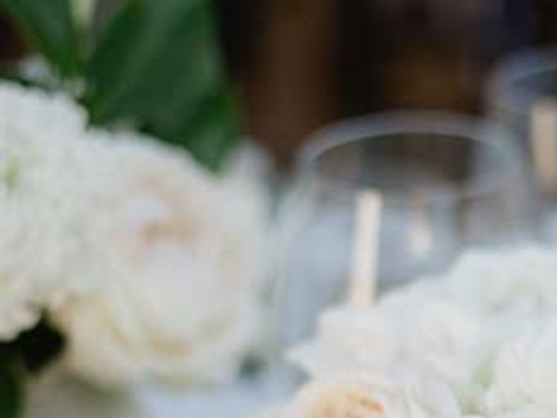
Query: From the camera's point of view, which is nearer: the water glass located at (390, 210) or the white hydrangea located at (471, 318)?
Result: the white hydrangea
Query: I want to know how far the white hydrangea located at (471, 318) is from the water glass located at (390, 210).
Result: around 0.172 m
